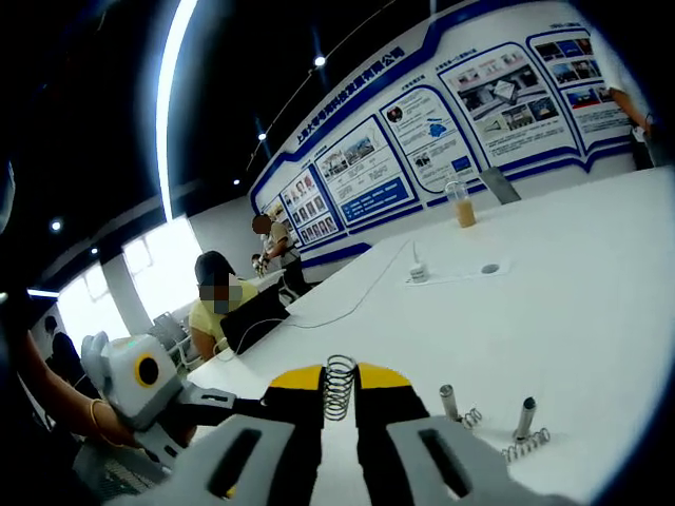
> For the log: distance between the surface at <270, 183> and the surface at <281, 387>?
From the surface at <270, 183> to the surface at <281, 387> it is 428.4 centimeters.
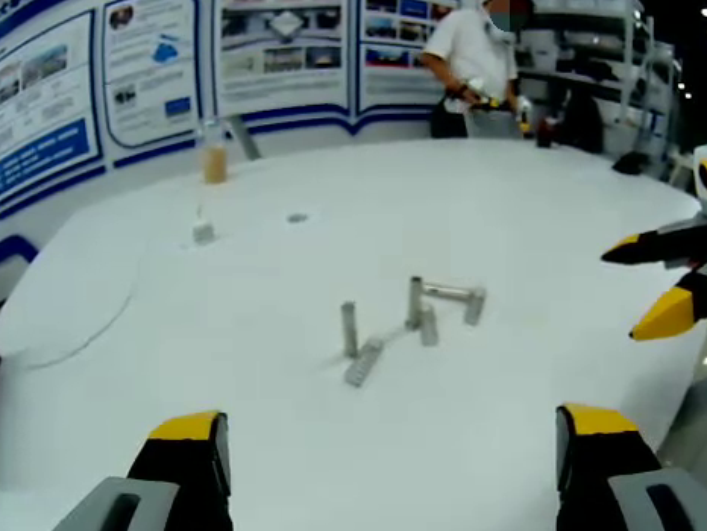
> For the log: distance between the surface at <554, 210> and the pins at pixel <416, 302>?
From the surface at <554, 210> to the pins at pixel <416, 302> it is 49.6 centimeters.
